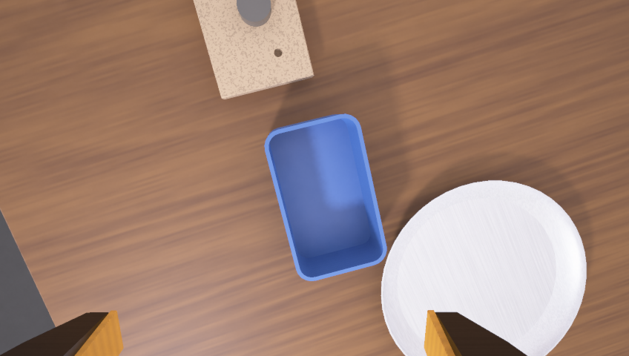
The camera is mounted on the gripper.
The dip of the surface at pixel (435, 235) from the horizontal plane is 0°.
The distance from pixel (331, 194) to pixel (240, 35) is 10.6 cm.
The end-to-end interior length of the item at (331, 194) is 8.2 cm.
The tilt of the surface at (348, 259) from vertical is 0°.
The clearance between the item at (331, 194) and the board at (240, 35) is 2.4 cm.
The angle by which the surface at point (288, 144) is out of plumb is 90°.
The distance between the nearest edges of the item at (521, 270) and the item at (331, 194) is 0.9 cm.
